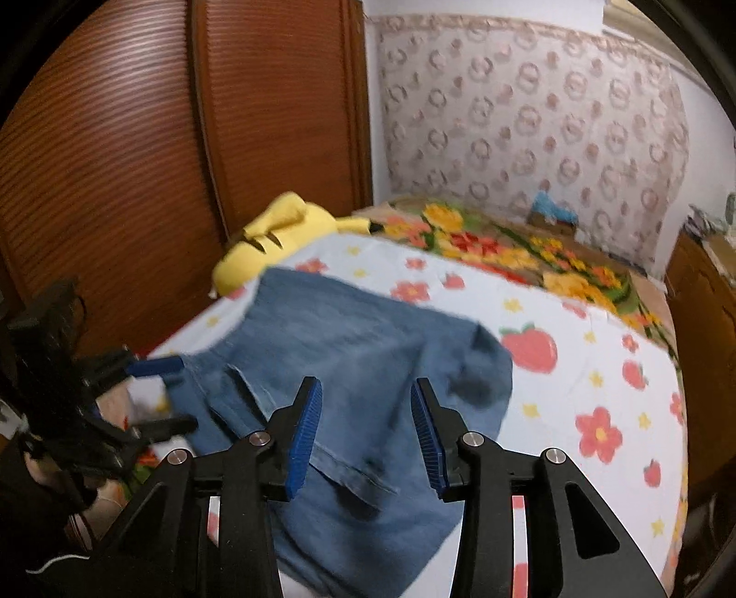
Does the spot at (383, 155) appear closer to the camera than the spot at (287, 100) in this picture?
No.
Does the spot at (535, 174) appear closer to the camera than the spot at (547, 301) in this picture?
No.
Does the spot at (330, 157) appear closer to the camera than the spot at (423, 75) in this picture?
Yes.
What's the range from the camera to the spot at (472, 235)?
113.9 centimetres.
